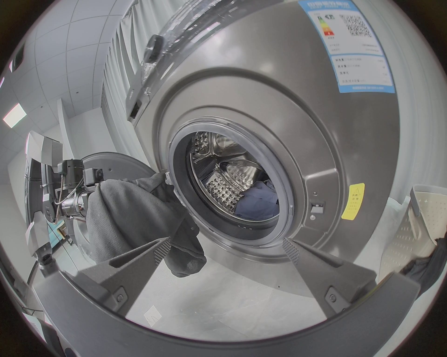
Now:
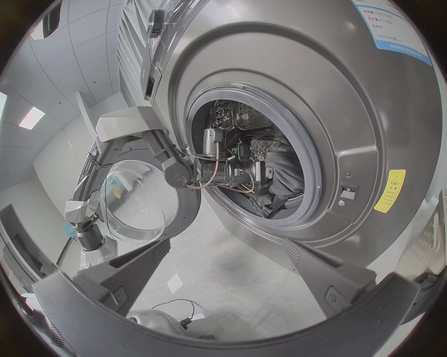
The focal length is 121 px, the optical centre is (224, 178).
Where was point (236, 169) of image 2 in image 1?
moved
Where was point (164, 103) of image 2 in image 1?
[147, 127]
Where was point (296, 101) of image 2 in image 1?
[270, 136]
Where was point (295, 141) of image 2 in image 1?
[269, 169]
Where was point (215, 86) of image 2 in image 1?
[201, 119]
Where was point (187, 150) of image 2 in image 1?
[167, 175]
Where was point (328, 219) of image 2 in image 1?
[303, 232]
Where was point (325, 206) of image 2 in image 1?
[299, 222]
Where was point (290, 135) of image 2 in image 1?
[265, 164]
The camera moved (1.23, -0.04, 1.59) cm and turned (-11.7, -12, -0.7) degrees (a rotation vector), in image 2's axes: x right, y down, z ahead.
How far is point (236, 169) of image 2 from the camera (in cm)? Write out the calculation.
Same point in image 1: it moved, so can't triangulate
Depth by eye ≈ 26.0 cm
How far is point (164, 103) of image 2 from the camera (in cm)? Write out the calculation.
Same point in image 1: (147, 127)
Lens distortion: too large to triangulate
Depth by eye ≈ 27.4 cm
